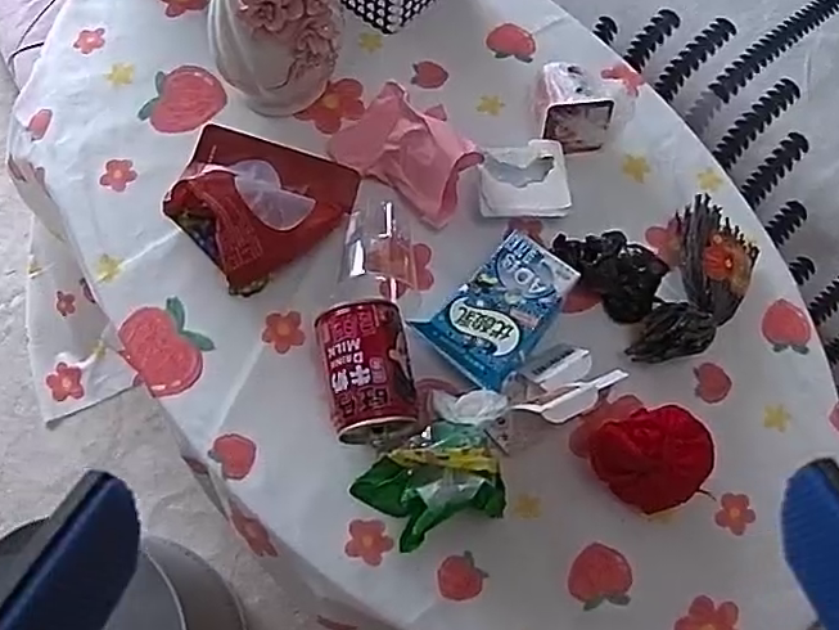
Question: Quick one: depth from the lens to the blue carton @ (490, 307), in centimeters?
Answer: 58.9

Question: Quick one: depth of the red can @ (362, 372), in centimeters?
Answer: 53.3

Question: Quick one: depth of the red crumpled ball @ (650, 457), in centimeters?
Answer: 52.9

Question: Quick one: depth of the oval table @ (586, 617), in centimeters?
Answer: 52.9

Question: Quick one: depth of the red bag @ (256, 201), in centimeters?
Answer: 58.7

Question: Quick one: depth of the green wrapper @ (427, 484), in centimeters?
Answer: 51.2

